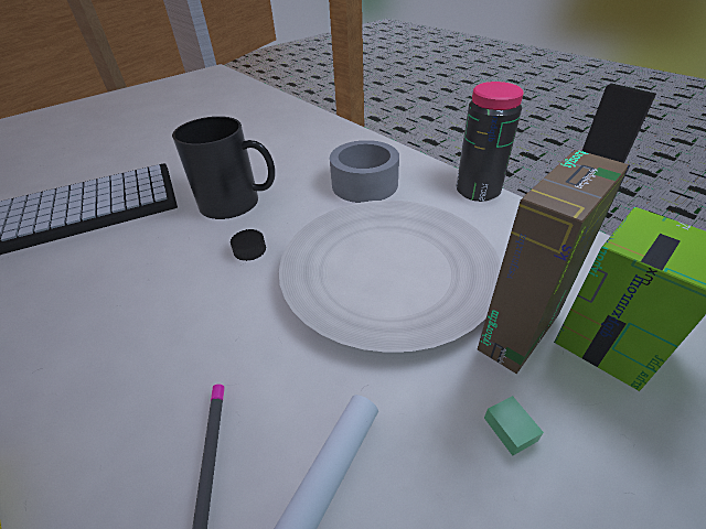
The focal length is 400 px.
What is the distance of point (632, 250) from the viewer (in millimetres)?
293

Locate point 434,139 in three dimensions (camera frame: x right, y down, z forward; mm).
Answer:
(573, -885, 2793)

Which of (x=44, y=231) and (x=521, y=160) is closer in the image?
(x=44, y=231)

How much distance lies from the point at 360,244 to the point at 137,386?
0.281 metres

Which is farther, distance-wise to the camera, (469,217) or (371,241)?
(469,217)

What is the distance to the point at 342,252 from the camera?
484 mm

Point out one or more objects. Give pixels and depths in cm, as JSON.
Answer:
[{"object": "plate", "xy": [389, 276], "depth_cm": 45.0}, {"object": "cap", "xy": [248, 245], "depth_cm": 48.0}, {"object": "block", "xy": [513, 425], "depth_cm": 30.6}, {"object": "box", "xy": [639, 298], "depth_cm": 29.8}]

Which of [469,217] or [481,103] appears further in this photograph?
[469,217]

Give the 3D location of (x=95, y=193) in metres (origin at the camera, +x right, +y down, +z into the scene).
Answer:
(-0.382, -0.106, 0.586)

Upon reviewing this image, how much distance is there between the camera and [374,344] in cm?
36.7

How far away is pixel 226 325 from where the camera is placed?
41.1cm

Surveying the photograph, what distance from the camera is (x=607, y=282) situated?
0.310 metres

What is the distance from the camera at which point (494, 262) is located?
44.1 centimetres

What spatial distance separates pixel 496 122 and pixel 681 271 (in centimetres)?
27.4

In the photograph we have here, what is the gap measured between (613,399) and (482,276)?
0.161 m

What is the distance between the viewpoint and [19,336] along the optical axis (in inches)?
16.20

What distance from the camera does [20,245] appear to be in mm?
515

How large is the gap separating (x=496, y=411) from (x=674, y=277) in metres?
0.158
